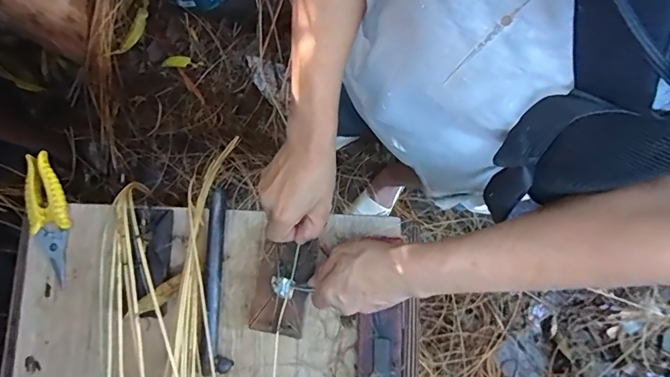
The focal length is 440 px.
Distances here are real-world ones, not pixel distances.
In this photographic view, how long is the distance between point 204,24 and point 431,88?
1.194m

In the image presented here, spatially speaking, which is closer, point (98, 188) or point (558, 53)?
point (558, 53)

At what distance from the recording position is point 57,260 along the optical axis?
0.528 m

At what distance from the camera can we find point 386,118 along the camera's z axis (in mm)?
493

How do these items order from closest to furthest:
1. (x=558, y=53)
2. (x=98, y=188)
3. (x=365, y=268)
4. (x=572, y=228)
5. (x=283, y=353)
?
(x=558, y=53) < (x=572, y=228) < (x=365, y=268) < (x=283, y=353) < (x=98, y=188)

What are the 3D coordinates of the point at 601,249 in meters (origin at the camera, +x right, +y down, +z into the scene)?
(0.177, 0.040, 0.305)

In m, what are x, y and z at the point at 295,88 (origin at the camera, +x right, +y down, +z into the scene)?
(-0.040, -0.101, 0.439)

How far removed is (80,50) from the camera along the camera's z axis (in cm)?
132.1

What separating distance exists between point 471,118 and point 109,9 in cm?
133.2

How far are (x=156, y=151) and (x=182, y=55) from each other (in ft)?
1.001

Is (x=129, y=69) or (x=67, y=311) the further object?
(x=129, y=69)

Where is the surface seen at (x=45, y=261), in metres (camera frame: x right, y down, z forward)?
(-0.362, 0.091, 0.531)

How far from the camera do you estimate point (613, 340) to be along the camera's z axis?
1.266 meters

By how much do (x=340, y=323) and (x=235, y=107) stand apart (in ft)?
3.062

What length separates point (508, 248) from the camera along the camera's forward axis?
0.353m

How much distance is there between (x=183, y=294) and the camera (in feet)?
1.629

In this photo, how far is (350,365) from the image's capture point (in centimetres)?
52.6

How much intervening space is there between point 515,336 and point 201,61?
3.979 ft

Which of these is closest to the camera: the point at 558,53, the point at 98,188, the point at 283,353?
the point at 558,53

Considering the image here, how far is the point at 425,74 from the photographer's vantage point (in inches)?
13.29

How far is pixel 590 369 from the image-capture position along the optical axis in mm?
1241

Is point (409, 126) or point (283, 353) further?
point (283, 353)

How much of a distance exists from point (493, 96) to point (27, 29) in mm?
1308
